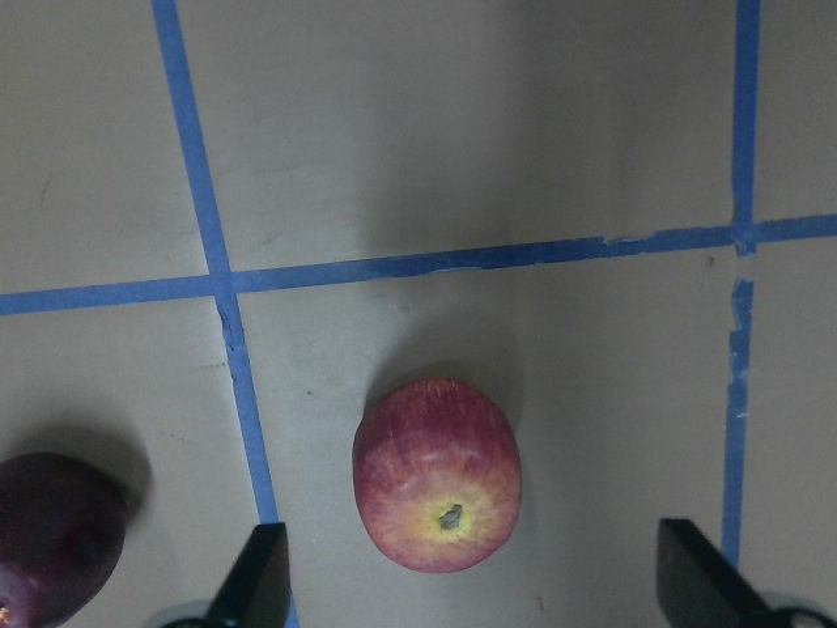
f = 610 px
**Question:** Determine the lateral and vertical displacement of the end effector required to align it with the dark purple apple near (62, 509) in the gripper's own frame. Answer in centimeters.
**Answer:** Shift 16.9 centimeters to the left and 3.7 centimeters down.

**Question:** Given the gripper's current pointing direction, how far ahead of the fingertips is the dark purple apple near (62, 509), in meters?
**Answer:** 0.096 meters forward.

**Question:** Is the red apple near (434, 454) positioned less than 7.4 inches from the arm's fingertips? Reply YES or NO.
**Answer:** YES

